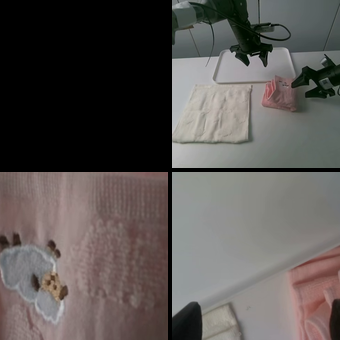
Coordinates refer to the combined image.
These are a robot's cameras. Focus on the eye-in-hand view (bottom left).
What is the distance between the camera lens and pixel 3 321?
6.64 inches

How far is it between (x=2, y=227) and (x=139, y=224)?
6.1cm

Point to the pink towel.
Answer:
(112, 312)

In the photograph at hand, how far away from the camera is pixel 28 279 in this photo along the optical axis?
0.515 feet

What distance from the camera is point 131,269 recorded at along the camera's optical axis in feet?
0.411

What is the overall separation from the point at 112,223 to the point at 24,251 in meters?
0.046

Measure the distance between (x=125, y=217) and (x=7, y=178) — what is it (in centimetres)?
5.5

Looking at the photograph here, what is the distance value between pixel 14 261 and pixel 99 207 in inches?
1.97

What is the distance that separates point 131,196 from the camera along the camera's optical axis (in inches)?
4.81

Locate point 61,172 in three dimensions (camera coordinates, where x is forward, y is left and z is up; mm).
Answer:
(141, 8, 30)

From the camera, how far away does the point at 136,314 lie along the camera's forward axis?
12.7cm

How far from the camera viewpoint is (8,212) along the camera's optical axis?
0.512 feet

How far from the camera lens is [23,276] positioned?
158 millimetres

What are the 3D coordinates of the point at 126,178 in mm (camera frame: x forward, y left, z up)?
(122, -14, 25)

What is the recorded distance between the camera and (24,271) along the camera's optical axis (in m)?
0.158
